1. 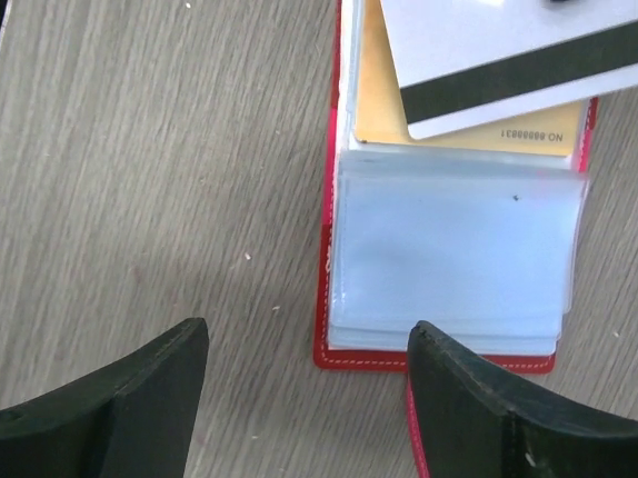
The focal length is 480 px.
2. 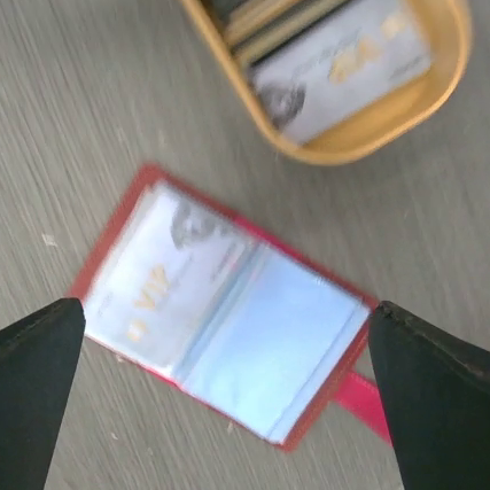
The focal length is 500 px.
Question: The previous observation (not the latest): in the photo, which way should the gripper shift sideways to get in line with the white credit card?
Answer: right

